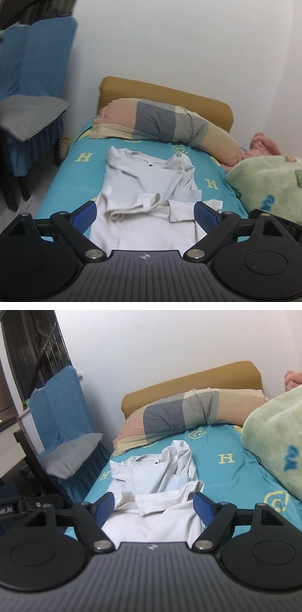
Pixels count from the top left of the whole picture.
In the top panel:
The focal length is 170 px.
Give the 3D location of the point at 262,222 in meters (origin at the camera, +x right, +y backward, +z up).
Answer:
(0.063, -0.076, -0.039)

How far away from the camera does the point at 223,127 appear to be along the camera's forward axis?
3.379 ft

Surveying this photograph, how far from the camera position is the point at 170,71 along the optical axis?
981 millimetres

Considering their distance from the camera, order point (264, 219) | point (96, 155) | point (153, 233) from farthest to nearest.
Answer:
point (96, 155), point (153, 233), point (264, 219)

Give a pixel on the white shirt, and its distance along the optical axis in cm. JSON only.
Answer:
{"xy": [144, 185], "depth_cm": 37.5}

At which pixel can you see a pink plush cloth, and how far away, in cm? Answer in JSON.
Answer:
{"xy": [262, 146], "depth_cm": 79.9}

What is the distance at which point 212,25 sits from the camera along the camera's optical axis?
2.757 feet

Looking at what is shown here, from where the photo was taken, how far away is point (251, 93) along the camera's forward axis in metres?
1.041

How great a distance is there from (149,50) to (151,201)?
92.9 centimetres

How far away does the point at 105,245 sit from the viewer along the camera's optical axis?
23.5 centimetres

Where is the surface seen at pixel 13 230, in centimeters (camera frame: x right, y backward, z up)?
(-7.3, -6.3, -4.1)

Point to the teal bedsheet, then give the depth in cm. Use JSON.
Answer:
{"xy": [70, 181], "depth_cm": 38.6}

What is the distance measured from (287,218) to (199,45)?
3.334 feet

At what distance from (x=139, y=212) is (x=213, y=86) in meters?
1.009

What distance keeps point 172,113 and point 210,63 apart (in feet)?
1.808

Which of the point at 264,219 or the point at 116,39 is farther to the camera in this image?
the point at 116,39

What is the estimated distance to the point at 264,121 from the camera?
113.5 centimetres

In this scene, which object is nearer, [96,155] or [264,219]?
[264,219]

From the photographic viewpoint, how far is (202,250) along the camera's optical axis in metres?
0.061

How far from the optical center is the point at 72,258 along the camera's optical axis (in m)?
0.051
